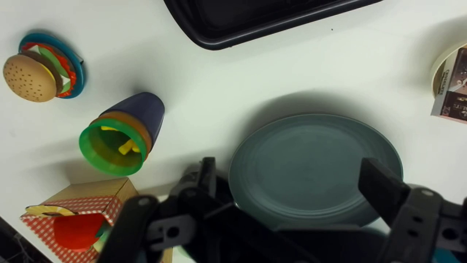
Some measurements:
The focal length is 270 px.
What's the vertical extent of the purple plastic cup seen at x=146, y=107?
7.0 cm.
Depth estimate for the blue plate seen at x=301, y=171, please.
43.3 cm.
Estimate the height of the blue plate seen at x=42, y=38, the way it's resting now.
1.5 cm.
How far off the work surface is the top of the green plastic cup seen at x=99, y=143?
10.8 cm.
